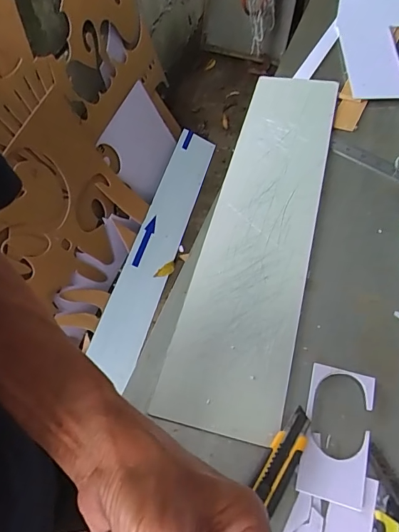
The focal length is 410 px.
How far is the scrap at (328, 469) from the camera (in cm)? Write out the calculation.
Edges: (346, 370), (328, 501)
True size: about 13.2 cm
Size in pixels = sqrt((346 - 328)^2 + (501 - 370)^2) = 132 px
Depth = focal length * true size / size in pixels = 410 * 13.2 / 132 = 41.0 cm
